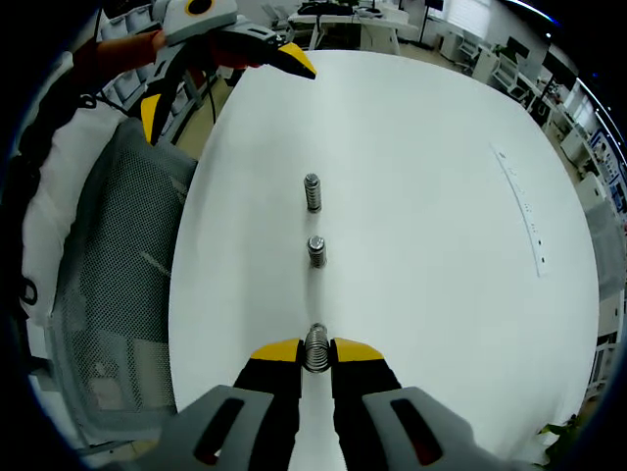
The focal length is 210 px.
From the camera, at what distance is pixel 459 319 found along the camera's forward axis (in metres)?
0.189

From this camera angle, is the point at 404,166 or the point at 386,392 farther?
the point at 404,166

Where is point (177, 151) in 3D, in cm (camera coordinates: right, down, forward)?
(-22.9, -15.0, 25.8)

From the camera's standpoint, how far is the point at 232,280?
21.9 centimetres

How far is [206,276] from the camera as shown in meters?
0.221

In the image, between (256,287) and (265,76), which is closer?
(256,287)

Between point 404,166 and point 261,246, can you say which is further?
point 404,166

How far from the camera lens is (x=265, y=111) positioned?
32.4 centimetres

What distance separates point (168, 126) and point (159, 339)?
1.979m

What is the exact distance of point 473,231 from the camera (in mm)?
225

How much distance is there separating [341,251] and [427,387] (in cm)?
19.0

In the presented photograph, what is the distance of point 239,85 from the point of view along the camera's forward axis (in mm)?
382

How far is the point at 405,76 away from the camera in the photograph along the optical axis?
1.247 feet

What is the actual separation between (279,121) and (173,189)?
0.699 feet

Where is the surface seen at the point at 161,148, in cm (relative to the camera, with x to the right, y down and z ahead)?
(-24.3, -14.7, 22.8)

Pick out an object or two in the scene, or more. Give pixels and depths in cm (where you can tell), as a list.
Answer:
- spring (315, 348): 10.1 cm
- mesh chair (108, 294)

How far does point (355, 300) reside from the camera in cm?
20.6

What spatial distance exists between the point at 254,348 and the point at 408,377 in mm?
169
